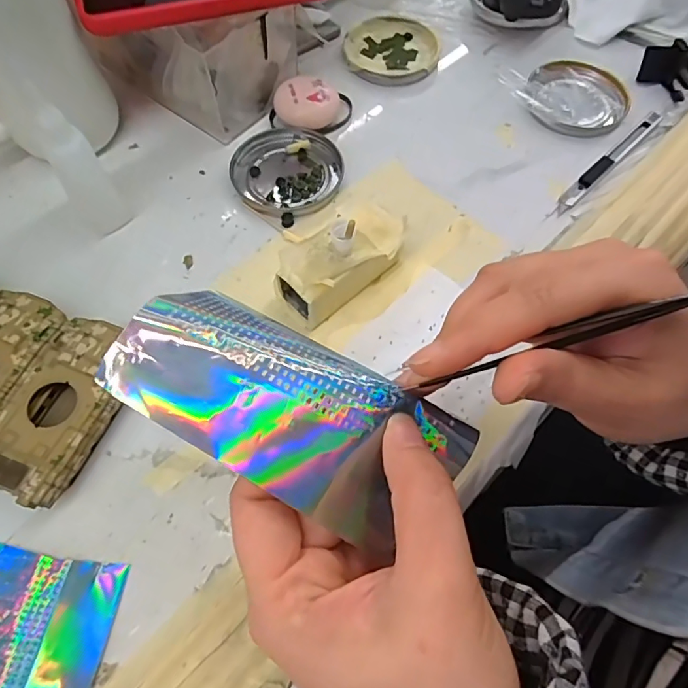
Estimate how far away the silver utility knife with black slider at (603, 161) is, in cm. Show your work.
Opposite edges: (559, 207), (659, 114)
Actual size ≈ 10.1 cm
Size in pixels = √((659 - 559)² + (207 - 114)²) = 137 px
Focal length ≈ 490 px
Distance = focal length · actual size / size in pixels = 490 · 10.1 / 137 = 36.1 cm
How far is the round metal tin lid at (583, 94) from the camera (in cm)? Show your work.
Opposite edges: (526, 103), (630, 102)
Actual size ≈ 8.3 cm
Size in pixels = √((630 - 526)² + (103 - 102)²) = 104 px
Distance = focal length · actual size / size in pixels = 490 · 8.3 / 104 = 39.1 cm
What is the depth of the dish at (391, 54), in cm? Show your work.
Opposite edges: (343, 50), (440, 50)
Actual size ≈ 8.3 cm
Size in pixels = 440 - 343 = 97 px
Distance = focal length · actual size / size in pixels = 490 · 8.3 / 97 = 41.9 cm
